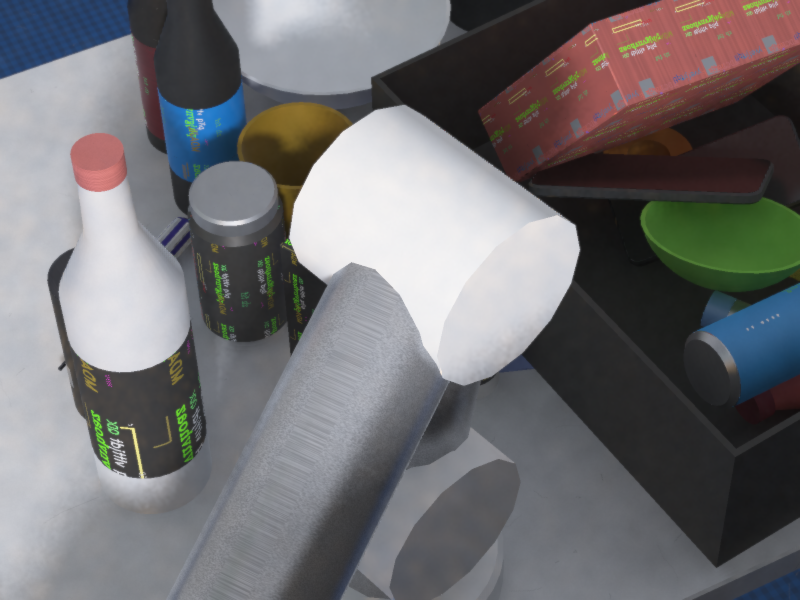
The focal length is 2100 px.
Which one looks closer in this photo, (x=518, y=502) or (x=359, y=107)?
(x=518, y=502)

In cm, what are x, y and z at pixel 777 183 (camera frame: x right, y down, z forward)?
(26.7, -8.2, 148.2)

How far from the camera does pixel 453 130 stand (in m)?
1.561

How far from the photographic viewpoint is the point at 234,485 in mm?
1098

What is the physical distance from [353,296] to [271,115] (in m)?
0.402

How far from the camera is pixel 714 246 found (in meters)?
1.440

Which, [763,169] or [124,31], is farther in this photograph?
[124,31]

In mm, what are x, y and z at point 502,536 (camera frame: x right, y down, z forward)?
(65, 150, 1329)

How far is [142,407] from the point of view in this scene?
129.7 centimetres

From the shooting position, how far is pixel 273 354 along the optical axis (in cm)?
147.0

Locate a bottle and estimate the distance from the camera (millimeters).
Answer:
(132, 344), 1251 millimeters

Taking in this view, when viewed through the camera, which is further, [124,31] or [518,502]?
[124,31]

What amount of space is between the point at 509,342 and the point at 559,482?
269 millimetres

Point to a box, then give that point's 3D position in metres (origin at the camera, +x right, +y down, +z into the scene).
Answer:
[640, 78], at (0.155, -0.143, 1.355)

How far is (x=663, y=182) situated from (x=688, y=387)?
14.1 cm

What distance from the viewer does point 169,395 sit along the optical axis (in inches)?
51.20

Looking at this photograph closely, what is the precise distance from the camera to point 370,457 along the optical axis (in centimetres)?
109.0

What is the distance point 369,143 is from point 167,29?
1.175 ft

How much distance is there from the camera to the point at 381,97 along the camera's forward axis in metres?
1.474
